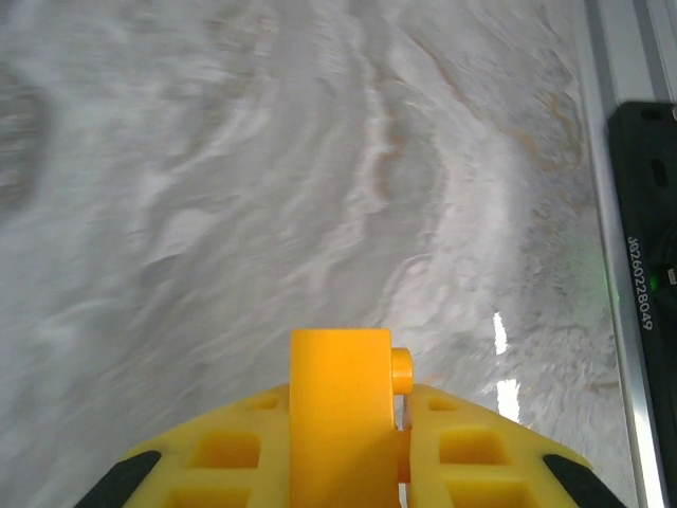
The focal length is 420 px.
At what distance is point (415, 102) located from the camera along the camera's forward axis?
0.226 metres

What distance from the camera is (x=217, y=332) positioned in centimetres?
18.2

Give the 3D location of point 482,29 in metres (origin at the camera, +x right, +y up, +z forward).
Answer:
(0.083, 0.135, 0.246)

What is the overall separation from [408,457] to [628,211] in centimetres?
18.8

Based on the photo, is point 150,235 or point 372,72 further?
point 372,72

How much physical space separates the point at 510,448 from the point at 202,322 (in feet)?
0.492

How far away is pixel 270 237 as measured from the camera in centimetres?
19.8

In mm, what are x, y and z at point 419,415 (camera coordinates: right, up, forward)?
(14, -29, 74)

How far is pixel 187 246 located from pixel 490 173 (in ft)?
0.504

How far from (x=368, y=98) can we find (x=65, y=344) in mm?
191

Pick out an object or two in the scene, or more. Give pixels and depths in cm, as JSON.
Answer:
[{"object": "orange brick", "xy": [341, 393], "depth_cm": 7.1}, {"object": "marbled table", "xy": [266, 212], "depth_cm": 20.3}]

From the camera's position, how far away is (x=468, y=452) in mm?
66

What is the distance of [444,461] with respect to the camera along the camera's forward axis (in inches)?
2.70

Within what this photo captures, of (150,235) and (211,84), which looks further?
(211,84)

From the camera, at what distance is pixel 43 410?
0.561 feet

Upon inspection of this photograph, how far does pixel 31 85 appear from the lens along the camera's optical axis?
0.233 meters

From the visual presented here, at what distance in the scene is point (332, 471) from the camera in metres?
0.066

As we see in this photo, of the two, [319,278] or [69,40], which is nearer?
[319,278]
